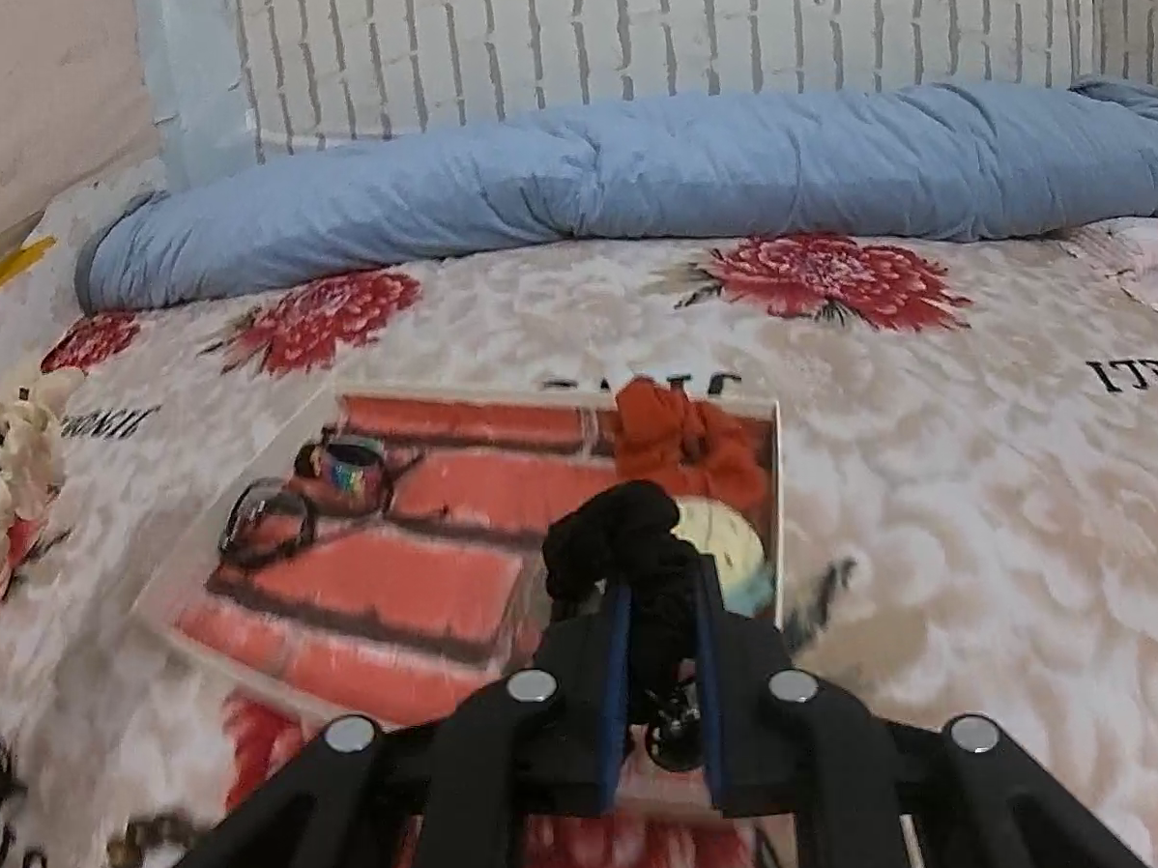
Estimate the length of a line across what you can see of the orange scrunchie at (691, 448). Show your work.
Physical size ~ 8.2 cm
Edge pixels: (613, 422), (763, 469)
Size in the image = sqrt((763 - 613)**2 + (469 - 422)**2) = 157 px
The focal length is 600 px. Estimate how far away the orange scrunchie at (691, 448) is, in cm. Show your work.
Depth = focal length * physical size / size in the image = 600 * 8.2 / 157 = 31.3 cm
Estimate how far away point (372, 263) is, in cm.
71.1
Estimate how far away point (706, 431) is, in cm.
33.5
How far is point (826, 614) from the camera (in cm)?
26.6
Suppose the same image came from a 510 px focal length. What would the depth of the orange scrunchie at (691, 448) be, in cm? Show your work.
Depth = focal length * physical size / size in the image = 510 * 8.2 / 157 = 26.6 cm
